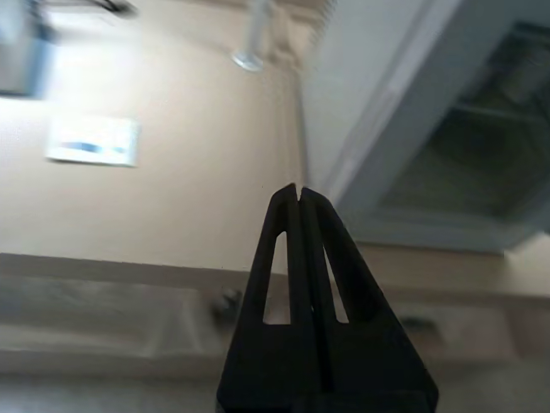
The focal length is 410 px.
What's the z-distance of the counter at pixel (x=80, y=206) from the camera? Use cm. Number only.
=> 59.6
Measure how far the surface at (x=37, y=386) and the counter at pixel (x=80, y=206) are from each other. Use cm. Number only.
=> 89.4
Is the surface at (x=200, y=383) at less than 60 cm from the camera? (yes/no)
=> No.
